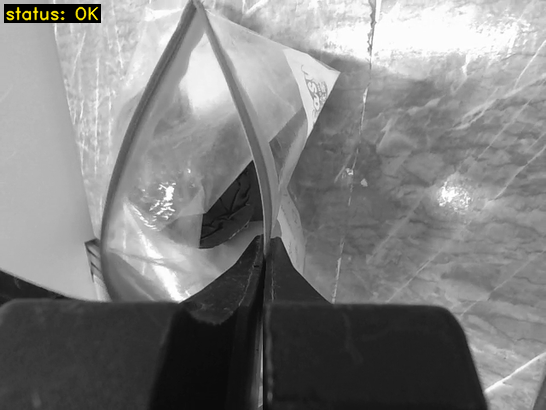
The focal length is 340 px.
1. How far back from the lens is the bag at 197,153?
about 207 mm
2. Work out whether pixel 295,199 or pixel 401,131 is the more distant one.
pixel 295,199
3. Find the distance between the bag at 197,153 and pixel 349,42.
about 117 mm
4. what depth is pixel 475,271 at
about 196 mm
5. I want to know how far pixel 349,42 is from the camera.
about 207 mm
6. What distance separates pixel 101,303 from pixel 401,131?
about 198 mm
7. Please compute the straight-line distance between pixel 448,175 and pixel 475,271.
about 60 mm
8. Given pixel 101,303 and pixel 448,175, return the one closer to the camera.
pixel 101,303
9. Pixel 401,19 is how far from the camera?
about 184 mm
